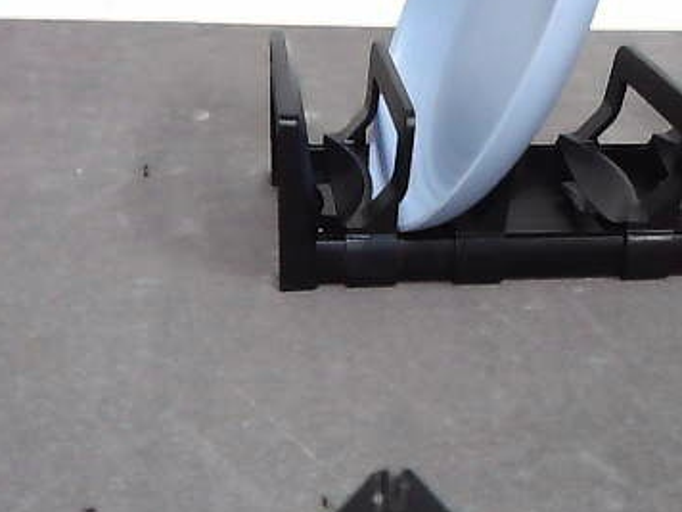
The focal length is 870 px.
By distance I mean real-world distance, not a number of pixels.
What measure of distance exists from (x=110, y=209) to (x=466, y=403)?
21.5 centimetres

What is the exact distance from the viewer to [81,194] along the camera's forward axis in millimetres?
455

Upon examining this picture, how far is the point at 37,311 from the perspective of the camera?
0.364 metres

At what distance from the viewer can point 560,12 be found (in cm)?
31.0

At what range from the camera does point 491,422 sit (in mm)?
313

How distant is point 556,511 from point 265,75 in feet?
1.391

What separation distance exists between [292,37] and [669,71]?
0.970 ft

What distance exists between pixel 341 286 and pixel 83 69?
1.040 ft

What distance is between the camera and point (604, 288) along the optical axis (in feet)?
1.299

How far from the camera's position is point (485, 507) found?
277 mm

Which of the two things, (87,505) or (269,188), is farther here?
(269,188)

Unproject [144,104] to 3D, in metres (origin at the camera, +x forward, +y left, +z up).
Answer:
(0.568, 0.123, 0.095)

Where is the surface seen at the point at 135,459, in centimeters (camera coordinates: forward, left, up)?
(29.2, 6.9, -6.8)

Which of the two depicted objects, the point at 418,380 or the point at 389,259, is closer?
the point at 418,380

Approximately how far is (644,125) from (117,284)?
1.205 feet

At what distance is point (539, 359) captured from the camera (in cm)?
34.7

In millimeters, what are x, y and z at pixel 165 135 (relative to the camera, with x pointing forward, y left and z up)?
(527, 103, 70)

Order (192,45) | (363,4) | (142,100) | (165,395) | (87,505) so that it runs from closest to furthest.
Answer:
(87,505) → (165,395) → (142,100) → (192,45) → (363,4)

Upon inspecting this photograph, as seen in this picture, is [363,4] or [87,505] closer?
[87,505]

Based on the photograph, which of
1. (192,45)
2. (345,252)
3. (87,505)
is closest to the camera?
(87,505)

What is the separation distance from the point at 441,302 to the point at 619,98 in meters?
0.174

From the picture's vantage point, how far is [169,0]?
72.7 cm

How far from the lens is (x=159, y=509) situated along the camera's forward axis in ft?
0.895
